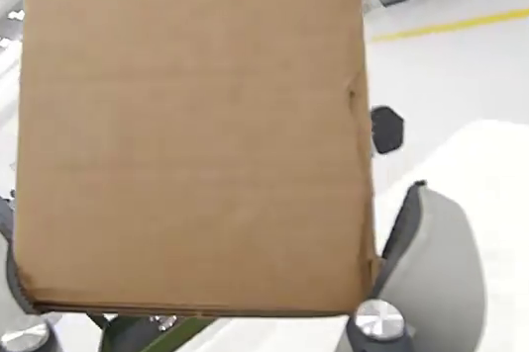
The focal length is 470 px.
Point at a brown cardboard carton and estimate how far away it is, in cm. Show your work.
Pixel: (195, 109)
Endpoints: (19, 139), (369, 127)
Size in pixels = √((369 - 19)² + (139 - 127)²) = 350 px
Real size ≈ 8.0 cm
Distance = focal length × real size / size in pixels = 470 × 8.0 / 350 = 10.7 cm
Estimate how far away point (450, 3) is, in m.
3.145
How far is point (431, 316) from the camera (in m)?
0.085
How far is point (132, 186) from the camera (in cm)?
10.3
